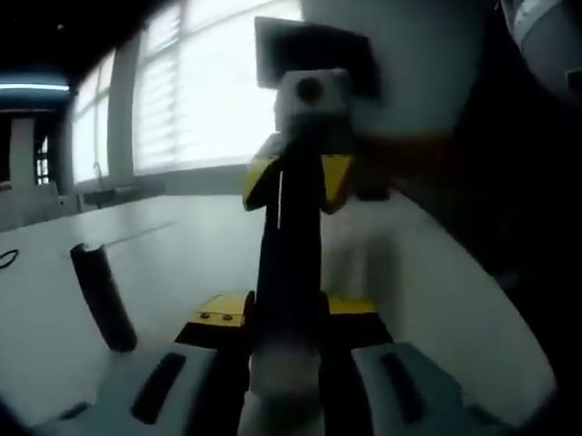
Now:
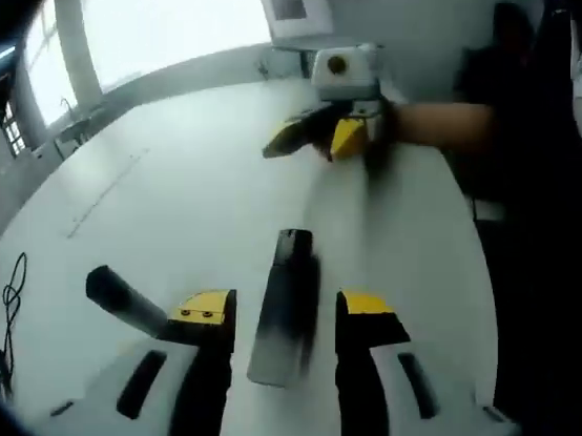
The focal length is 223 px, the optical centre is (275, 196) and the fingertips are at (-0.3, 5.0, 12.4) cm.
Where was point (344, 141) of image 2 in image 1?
[338, 183]
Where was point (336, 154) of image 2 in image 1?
[334, 202]
